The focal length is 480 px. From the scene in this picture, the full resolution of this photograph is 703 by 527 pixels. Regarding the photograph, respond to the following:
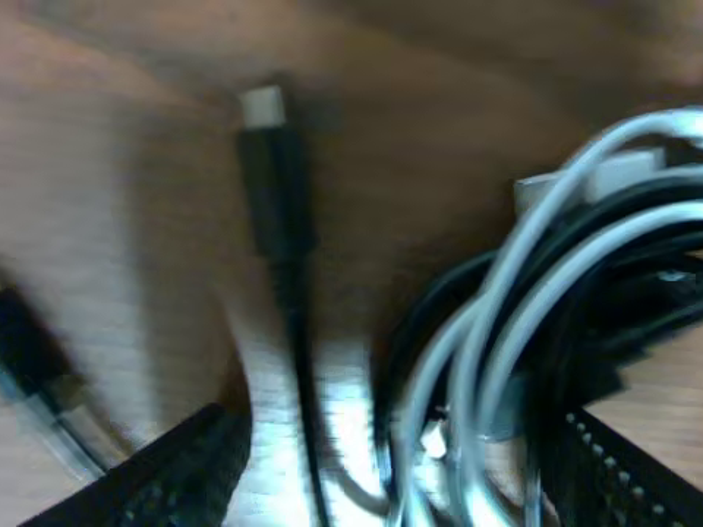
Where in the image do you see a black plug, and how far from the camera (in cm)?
(271,174), 8.2 cm

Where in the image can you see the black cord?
(684, 293)

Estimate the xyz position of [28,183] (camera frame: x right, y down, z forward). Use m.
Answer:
(-0.054, -0.014, 0.085)

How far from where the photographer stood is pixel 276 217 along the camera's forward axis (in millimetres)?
83

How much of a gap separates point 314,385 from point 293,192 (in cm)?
3.9

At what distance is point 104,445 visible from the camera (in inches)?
3.92

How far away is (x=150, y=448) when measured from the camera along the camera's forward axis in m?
0.076

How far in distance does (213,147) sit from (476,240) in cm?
5.0

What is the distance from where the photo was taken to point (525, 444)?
94 mm

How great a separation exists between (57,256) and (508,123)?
84 millimetres

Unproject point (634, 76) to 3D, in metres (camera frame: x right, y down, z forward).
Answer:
(0.051, -0.034, 0.081)

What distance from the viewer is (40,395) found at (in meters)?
0.096

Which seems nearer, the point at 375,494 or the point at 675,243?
the point at 675,243

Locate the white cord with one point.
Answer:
(561, 193)

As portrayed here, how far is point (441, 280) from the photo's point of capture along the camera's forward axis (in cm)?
8.9

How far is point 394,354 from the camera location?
0.304 feet

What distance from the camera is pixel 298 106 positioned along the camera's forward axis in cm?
8.2

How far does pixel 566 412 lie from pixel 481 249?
3.6cm

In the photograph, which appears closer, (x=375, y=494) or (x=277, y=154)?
(x=277, y=154)
